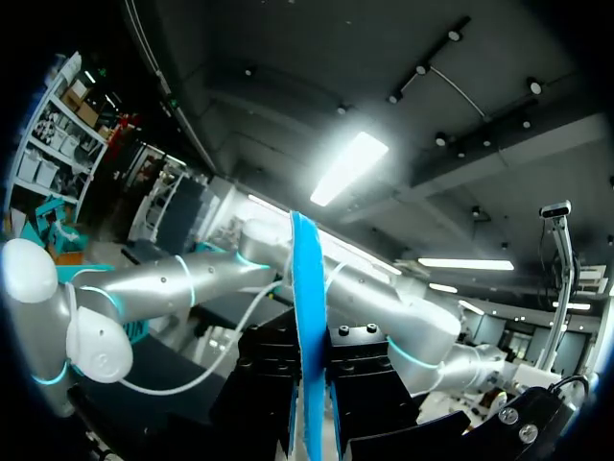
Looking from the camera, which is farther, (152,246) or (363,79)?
(363,79)

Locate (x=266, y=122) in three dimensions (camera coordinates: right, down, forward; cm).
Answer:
(-77.5, -188.9, 294.9)

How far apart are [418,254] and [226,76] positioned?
5.418 metres

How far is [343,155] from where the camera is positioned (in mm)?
2093

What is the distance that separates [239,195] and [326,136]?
3152 millimetres

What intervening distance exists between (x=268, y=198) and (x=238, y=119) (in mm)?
2070

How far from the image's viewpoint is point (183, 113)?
2.659 metres

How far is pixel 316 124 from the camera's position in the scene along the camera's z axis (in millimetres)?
2575

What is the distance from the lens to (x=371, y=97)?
5.780ft

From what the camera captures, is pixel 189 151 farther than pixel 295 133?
Yes

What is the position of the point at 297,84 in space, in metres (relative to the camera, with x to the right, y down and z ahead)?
(-0.184, -1.879, 1.998)

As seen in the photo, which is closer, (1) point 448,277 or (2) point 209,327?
(2) point 209,327

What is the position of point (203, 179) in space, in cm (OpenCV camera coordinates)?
(-292.9, -152.5, 475.4)

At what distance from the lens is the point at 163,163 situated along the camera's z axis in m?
3.689

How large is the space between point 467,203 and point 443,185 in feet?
3.181

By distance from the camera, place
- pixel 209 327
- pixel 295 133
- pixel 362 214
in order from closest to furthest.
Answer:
pixel 209 327
pixel 295 133
pixel 362 214

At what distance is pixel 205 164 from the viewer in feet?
15.490

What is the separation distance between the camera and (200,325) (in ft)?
3.770

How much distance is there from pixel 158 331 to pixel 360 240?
14.793 ft

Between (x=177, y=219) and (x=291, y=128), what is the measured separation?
2128 millimetres

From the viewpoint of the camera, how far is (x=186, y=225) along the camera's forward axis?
1667 millimetres

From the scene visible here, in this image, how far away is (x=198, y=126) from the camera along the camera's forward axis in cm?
316.2

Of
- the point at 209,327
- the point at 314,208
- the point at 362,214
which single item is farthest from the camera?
the point at 314,208
